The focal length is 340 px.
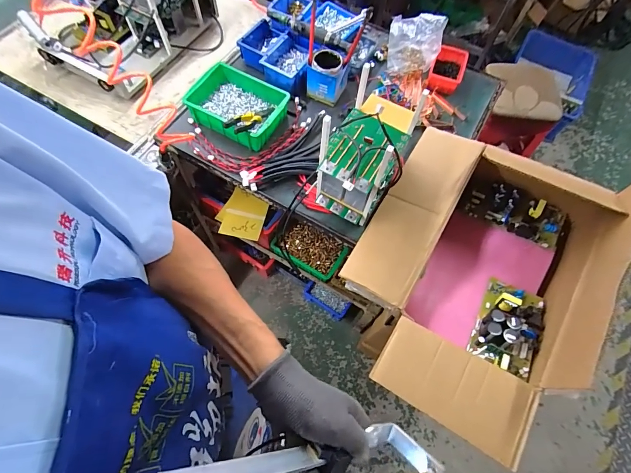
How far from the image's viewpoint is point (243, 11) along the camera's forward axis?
119.6cm

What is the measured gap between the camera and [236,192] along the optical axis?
3.789ft

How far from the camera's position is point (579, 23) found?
2.03m

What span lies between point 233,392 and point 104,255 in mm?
274

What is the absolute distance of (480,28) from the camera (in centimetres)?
193.7

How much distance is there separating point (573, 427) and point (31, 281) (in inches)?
69.98

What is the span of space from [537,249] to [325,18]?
36.88 inches

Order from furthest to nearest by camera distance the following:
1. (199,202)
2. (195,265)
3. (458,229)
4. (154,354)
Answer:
(199,202) > (458,229) > (195,265) > (154,354)

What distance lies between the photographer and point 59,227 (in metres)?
0.23

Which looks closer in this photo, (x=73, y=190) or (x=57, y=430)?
(x=57, y=430)

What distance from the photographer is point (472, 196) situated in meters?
0.95

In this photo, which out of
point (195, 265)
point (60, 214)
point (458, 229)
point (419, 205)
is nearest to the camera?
point (60, 214)

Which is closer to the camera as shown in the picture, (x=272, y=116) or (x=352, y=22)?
(x=272, y=116)

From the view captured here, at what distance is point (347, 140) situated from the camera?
72.4cm

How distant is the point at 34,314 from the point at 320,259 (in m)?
1.01

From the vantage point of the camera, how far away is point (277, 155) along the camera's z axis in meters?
0.92

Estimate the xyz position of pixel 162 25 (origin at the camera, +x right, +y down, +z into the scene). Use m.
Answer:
(-0.442, -0.607, 1.000)

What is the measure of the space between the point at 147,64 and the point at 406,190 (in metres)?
0.86

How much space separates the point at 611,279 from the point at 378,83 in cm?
77.3

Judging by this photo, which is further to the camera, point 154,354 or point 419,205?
point 419,205

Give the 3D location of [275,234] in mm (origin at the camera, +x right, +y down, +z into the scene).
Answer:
(-137, -6, 1171)

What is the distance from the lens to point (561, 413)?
1.32m

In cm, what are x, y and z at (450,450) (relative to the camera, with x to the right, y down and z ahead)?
(52.5, 83.3, 128.0)
